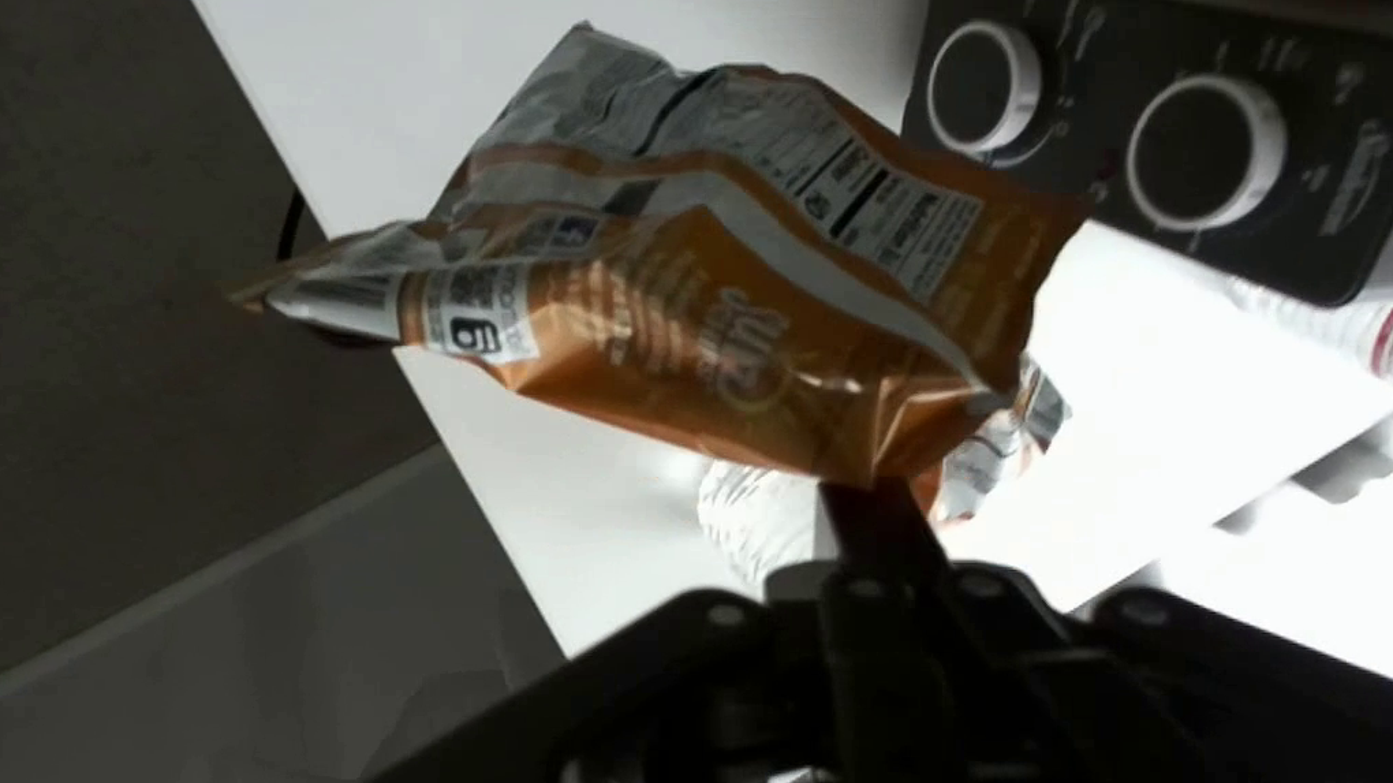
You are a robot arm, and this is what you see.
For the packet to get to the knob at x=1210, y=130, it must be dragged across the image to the right.
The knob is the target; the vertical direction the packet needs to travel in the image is up.
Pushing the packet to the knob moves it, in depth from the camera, farther
